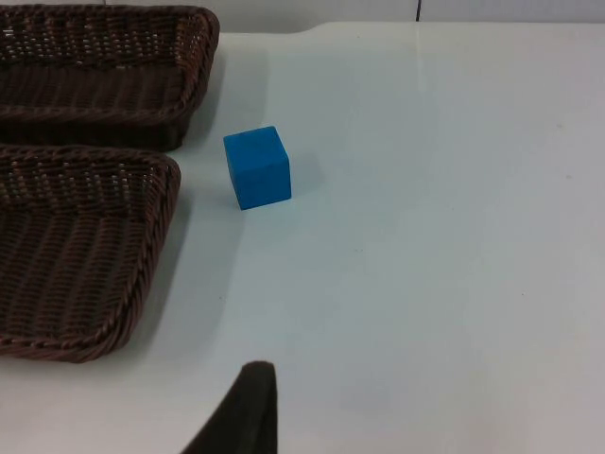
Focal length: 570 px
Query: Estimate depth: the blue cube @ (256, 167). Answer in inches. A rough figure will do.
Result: ~19 inches
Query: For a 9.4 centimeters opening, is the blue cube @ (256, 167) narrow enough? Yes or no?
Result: yes
